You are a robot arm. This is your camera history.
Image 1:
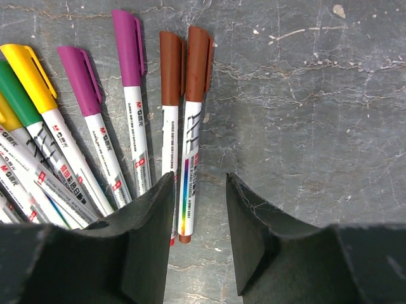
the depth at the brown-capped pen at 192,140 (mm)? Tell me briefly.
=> Approximately 155 mm.
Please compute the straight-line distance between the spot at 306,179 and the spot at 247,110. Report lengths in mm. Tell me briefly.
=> roughly 65 mm
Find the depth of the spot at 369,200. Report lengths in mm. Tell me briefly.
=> 179 mm from the camera.
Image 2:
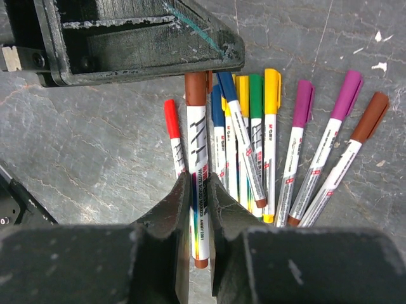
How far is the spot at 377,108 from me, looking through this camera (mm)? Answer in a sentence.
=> Its depth is about 194 mm.
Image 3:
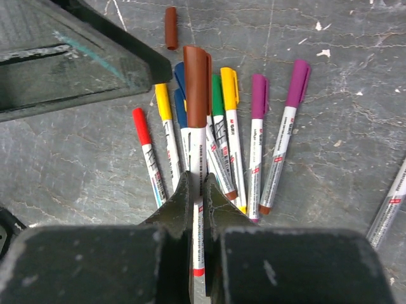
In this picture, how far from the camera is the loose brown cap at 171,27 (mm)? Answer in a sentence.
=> It's about 256 mm away.
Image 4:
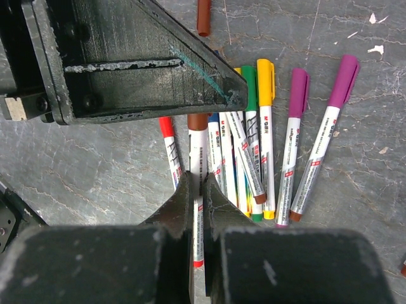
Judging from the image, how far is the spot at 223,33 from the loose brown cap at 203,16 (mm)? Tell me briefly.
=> approx 25 mm
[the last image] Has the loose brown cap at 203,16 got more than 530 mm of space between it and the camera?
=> nope
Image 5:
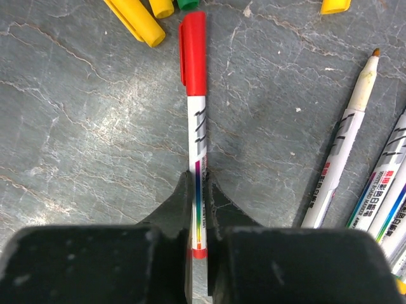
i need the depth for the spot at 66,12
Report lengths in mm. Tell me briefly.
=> Approximately 134 mm.
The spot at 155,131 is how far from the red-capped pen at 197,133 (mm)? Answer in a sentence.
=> I get 28 mm.
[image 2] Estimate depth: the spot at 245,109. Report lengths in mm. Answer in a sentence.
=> I'd say 231 mm.
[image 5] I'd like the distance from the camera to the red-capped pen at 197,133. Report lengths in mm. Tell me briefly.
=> About 135 mm.
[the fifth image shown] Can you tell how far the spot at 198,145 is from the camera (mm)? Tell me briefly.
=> Estimated at 137 mm.
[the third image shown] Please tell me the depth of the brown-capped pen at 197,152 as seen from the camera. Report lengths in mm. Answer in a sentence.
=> Its depth is about 136 mm.
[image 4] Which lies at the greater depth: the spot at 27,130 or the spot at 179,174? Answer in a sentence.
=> The spot at 27,130 sits farther back.
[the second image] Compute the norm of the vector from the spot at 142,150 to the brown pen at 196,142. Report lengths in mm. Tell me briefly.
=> Roughly 164 mm in a straight line.
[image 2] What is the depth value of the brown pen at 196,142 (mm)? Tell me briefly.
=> Depth: 134 mm.
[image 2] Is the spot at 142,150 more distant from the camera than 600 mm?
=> nope
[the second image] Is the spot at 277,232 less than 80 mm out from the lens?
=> yep
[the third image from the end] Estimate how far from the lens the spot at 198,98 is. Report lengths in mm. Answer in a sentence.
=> That's 128 mm.
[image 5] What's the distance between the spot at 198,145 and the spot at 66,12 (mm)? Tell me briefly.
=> Estimated: 102 mm.
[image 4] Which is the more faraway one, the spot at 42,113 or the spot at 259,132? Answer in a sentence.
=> The spot at 259,132 sits farther back.
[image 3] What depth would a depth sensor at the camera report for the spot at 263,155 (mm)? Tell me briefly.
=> 234 mm from the camera.
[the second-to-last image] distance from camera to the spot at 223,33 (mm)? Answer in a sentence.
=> It's roughly 239 mm from the lens.
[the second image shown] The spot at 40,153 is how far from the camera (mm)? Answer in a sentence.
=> The spot at 40,153 sits about 345 mm away.
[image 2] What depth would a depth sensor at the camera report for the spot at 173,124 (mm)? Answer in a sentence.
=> I'd say 259 mm.
